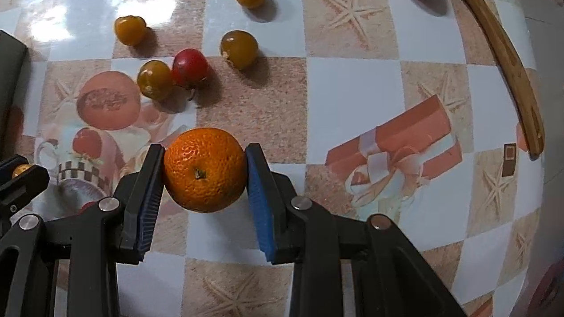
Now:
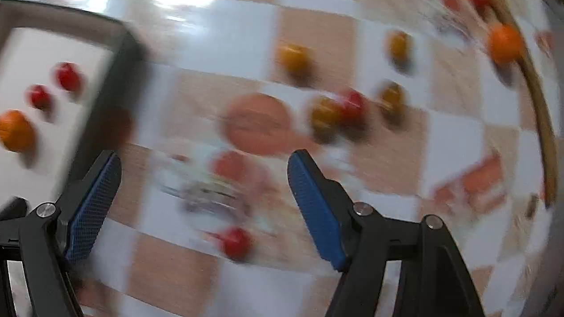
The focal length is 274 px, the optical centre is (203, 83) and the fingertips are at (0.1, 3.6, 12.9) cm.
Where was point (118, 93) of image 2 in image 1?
[13, 93]
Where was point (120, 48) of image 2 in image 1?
out of view
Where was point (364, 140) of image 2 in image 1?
[213, 102]
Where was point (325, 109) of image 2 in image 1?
[151, 73]
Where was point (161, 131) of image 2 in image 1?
[40, 120]
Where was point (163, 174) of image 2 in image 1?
[43, 158]
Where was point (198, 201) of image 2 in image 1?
[66, 179]
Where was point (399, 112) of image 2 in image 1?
[258, 64]
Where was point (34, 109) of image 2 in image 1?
out of view
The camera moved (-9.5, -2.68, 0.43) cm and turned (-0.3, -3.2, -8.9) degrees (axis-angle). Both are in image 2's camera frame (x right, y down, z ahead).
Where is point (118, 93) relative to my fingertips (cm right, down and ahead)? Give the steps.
In image 1: (13, 93)
Lens distortion: too large to triangulate
Depth ≈ 20.5 cm
Right of the camera ≈ -6.6 cm
Down from the camera ≈ 0.8 cm
From the fingertips = (right, down, depth) - fingertips = (-6.6, 0.8, 20.5) - (0.1, 3.6, 12.9) = (-6.7, -2.8, 7.6) cm
If I closed now, would that point be between the fingertips? no
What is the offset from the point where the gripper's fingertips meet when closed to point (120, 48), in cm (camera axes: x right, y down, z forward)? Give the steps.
In image 1: out of view, so can't triangulate
Depth ≈ 18.9 cm
Right of the camera ≈ -6.0 cm
Down from the camera ≈ -2.5 cm
From the fingertips = (right, down, depth) - fingertips = (-6.0, -2.5, 18.9) - (0.1, 3.6, 12.9) = (-6.1, -6.1, 6.0) cm
If I closed now, would that point be between the fingertips? no
